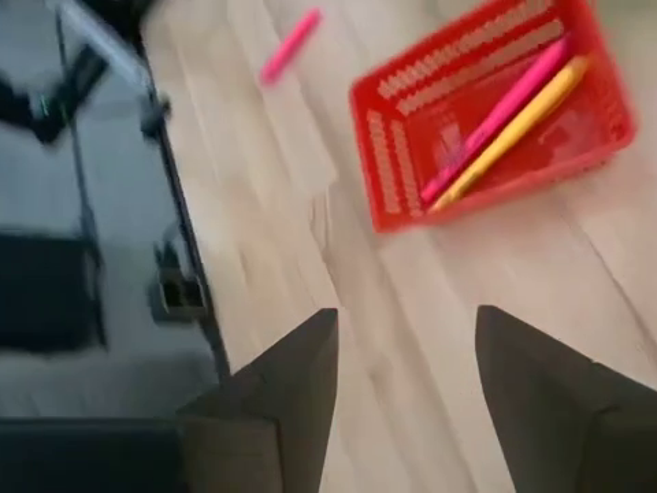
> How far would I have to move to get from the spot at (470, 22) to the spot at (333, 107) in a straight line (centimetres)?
I'd say 15.8 centimeters.
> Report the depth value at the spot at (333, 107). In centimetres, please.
Roughly 39.4 centimeters.
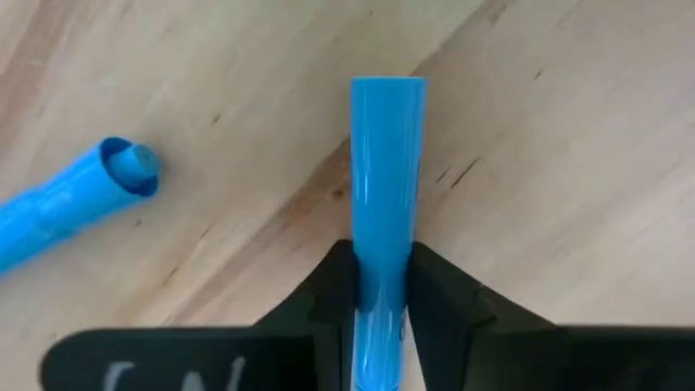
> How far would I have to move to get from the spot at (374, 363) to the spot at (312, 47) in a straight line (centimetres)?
I'd say 8.4 centimeters.
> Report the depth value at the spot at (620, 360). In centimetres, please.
Roughly 3.6 centimeters.
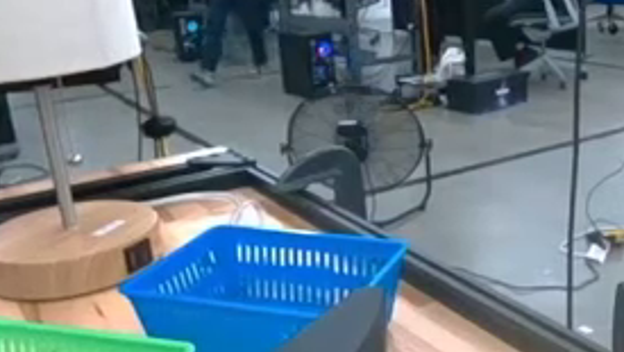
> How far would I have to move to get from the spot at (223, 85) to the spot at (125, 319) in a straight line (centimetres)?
I'd say 473.3 centimeters.
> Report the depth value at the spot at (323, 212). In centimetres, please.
Roughly 68.7 centimeters.
